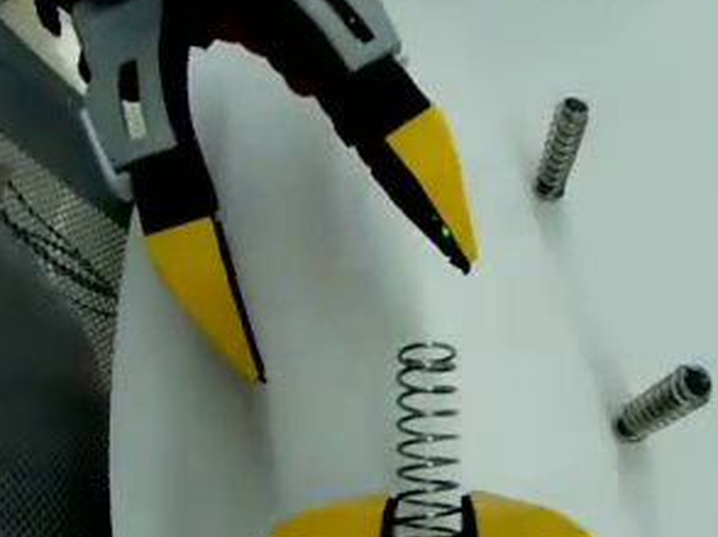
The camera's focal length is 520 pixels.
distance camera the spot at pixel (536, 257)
8.8 inches
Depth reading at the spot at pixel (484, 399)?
7.6 inches
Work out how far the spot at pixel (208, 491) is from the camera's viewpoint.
7.2 inches
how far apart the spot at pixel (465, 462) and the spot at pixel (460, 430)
0.5 inches
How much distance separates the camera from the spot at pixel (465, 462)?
7.1 inches
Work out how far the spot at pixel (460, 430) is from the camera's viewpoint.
7.4 inches
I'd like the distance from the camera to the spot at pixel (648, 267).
8.5 inches
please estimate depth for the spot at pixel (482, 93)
11.0 inches
